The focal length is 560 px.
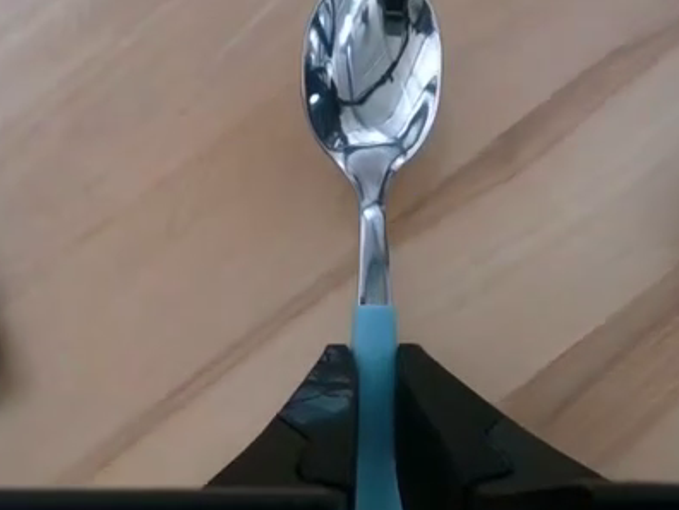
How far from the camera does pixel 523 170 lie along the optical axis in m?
0.132

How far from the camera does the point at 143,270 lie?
136mm

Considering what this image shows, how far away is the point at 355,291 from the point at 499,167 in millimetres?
44

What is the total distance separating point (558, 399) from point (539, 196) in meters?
0.045

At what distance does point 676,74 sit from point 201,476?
0.143 metres

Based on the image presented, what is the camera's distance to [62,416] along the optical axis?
0.128 metres

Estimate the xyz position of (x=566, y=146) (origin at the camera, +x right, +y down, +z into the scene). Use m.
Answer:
(0.052, -0.025, 0.133)

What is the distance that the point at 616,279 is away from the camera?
12.4 cm

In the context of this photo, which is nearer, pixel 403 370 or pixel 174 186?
pixel 403 370

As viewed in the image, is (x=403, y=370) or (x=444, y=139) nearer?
(x=403, y=370)

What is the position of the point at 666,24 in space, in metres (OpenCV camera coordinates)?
(0.077, -0.055, 0.138)

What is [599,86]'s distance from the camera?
0.445ft

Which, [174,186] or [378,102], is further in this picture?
[174,186]

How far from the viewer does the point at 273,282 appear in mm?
132

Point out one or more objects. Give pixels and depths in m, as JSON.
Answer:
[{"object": "blue-handled spoon", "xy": [372, 66], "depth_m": 0.110}]

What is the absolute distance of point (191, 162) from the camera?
14.2 centimetres

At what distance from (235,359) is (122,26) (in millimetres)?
100

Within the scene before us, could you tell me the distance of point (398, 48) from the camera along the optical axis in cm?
11.0
